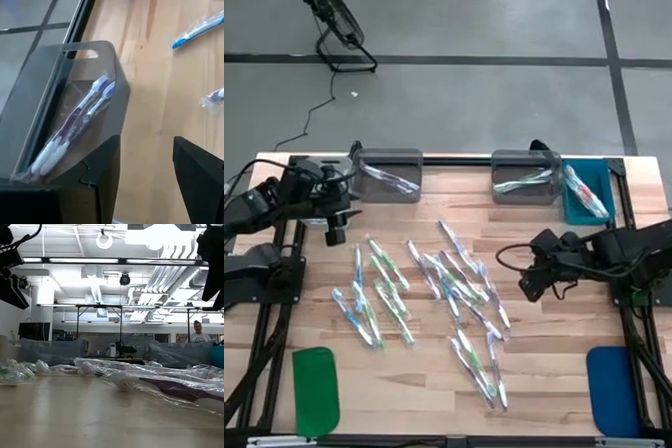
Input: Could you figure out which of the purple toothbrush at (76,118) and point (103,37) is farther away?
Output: point (103,37)
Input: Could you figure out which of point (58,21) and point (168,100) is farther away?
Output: point (58,21)
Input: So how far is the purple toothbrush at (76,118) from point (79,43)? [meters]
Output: 0.106 meters
